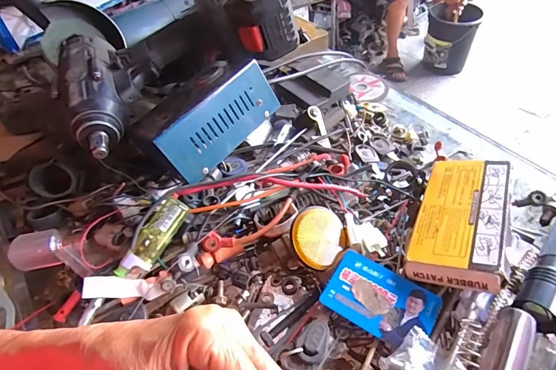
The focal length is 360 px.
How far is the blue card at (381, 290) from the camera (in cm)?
29.9
